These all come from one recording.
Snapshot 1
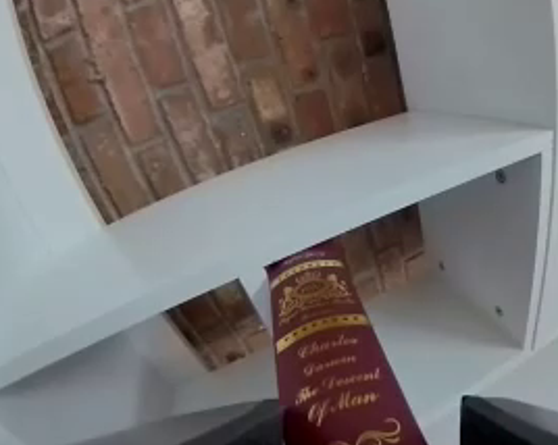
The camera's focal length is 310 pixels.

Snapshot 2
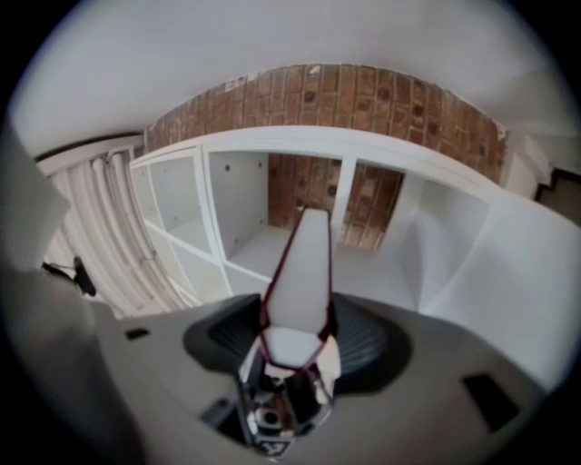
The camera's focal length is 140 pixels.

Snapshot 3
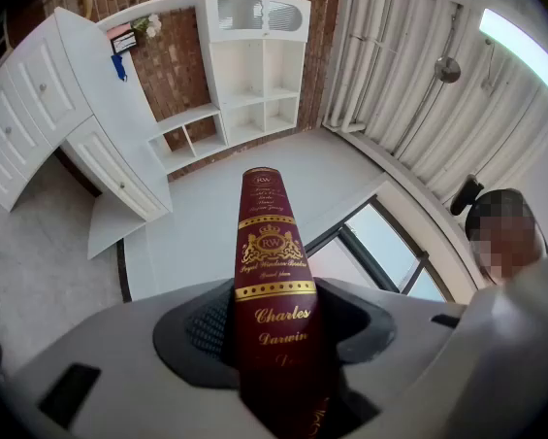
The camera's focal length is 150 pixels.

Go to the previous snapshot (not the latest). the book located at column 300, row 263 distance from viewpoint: 111 mm
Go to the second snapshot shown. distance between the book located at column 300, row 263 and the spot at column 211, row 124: 743 mm
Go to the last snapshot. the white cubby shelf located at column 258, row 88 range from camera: 802 mm
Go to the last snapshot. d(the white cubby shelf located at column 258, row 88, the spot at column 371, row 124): 1446 mm
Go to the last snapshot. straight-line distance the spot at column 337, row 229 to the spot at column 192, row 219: 1272 mm
